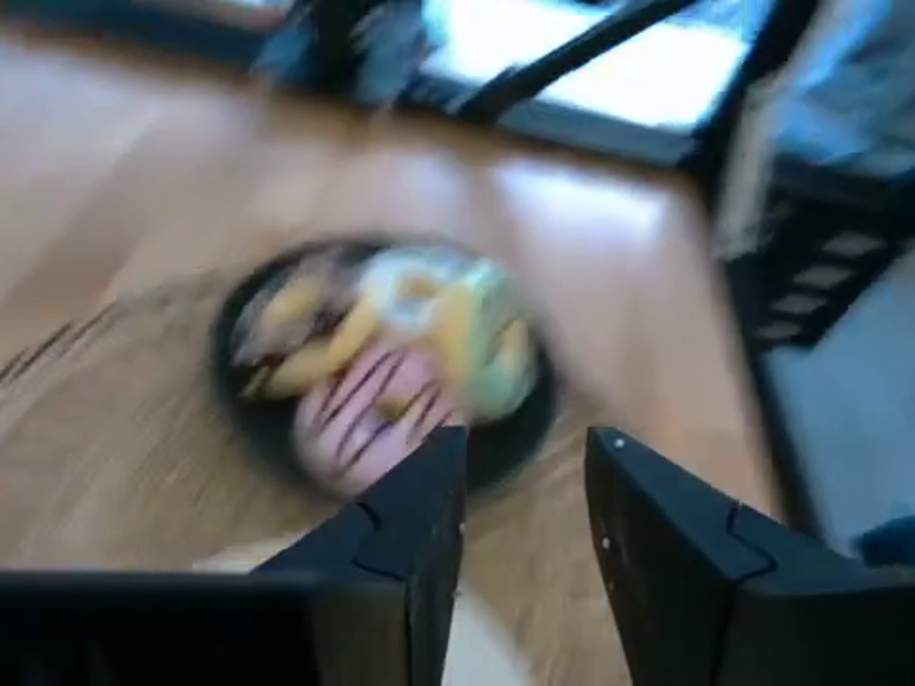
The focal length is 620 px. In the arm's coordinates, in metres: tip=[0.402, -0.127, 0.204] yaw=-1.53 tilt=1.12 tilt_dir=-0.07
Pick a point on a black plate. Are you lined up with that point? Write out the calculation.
Black plate: pixel (239, 382)
Spot straight below the gripper: below the image
Offset right in the image ≈ -0.093 m
Offset up in the image ≈ 0.139 m
Image right, in the arm's axes = (cos(yaw), sin(yaw)) = (cos(-1.53), sin(-1.53)) = (0.041, -0.999)
Image up, in the arm's axes = (-sin(yaw), cos(yaw)) = (0.999, 0.041)
Move = offset right × image right + offset up × image up = -0.093 × (0.041, -0.999) + 0.139 × (0.999, 0.041) = (0.135, 0.099) m
New position = tip + move = (0.402, -0.127) + (0.135, 0.099) = (0.537, -0.028) m
Length of the move = √(0.135² + 0.099²) = 0.167 m
Lined up (within 0.02 m)? 0.167 ≥ 0.02, so no
